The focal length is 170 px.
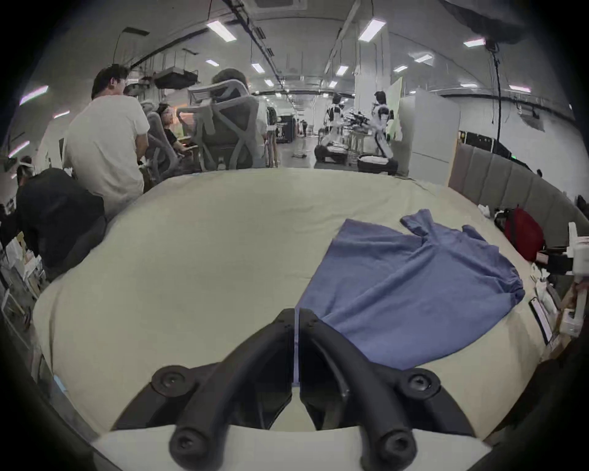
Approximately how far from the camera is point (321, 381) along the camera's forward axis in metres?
0.065

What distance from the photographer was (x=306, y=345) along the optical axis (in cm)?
7.8

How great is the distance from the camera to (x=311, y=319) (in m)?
0.087

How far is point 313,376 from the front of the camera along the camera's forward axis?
71 mm

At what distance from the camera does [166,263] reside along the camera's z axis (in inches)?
9.96

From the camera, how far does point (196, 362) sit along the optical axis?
0.445 ft

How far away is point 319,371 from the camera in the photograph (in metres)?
0.067

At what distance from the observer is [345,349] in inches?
2.52
